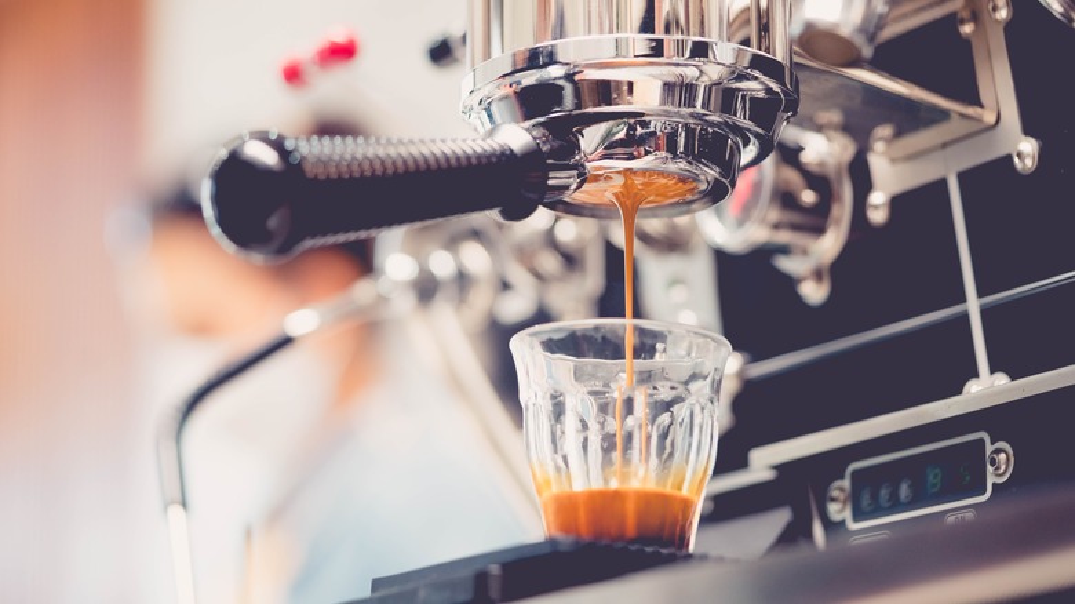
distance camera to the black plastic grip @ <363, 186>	53.1 centimetres
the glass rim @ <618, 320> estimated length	6.8 centimetres
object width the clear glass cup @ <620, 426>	6.1 centimetres
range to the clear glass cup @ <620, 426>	65.7 centimetres
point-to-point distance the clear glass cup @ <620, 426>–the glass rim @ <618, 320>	3.3 centimetres
